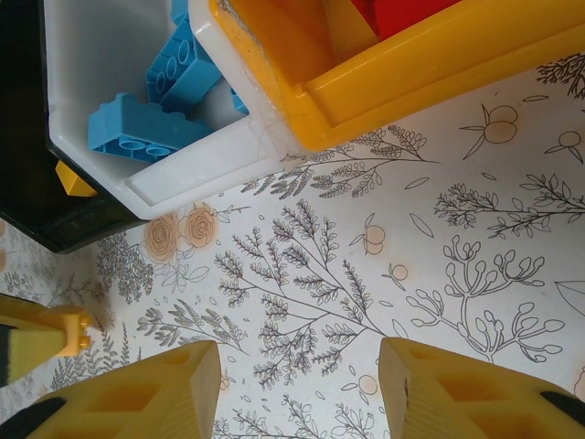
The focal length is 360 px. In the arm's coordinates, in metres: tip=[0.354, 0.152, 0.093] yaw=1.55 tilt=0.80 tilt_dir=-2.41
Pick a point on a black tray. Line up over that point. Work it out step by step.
Black tray: pixel (27, 183)
Going straight down, the gripper lands at: (400, 314)
Offset right in the picture ≈ -0.264 m
Offset up in the picture ≈ 0.087 m
Picture right, in the arm's axes = (cos(yaw), sin(yaw)) = (cos(1.55), sin(1.55)) = (0.021, 1.000)
Picture up, in the arm's axes = (-sin(yaw), cos(yaw)) = (-1.000, 0.021)
Move = offset right · picture right + offset up · picture up = -0.264 · (0.021, 1.000) + 0.087 · (-1.000, 0.021) = (-0.093, -0.262) m
Goal = tip + move = (0.354, 0.152) + (-0.093, -0.262) = (0.261, -0.110) m
Distance to move = √((-0.093)² + (-0.262)²) = 0.278 m
Lined up before the move (within 0.02 m)? 0.278 ≥ 0.02, so no
